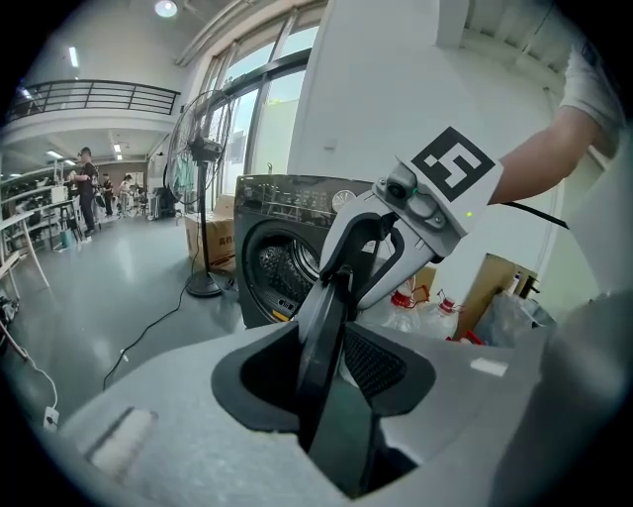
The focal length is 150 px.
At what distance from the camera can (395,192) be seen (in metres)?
0.139

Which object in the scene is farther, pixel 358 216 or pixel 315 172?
pixel 315 172

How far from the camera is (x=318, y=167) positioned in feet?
3.686

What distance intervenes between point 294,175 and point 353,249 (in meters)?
0.329

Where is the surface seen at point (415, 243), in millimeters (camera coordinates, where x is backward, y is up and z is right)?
(-135, 7, 98)

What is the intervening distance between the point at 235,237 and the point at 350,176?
2.913ft

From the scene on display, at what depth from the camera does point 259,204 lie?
0.498 m

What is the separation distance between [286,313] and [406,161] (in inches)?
25.65

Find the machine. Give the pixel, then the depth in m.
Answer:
(272,249), 0.639 m

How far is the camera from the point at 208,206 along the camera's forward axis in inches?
93.37

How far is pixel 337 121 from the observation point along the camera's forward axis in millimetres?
957

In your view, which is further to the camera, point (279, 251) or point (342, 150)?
point (342, 150)

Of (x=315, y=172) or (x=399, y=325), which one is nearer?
(x=399, y=325)

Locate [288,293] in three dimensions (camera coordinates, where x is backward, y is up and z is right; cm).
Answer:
(-65.6, -19.6, -13.5)

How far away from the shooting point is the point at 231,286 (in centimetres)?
106.2

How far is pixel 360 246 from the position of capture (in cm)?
20.6

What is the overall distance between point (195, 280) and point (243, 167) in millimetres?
1610

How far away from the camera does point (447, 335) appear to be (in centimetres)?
59.3
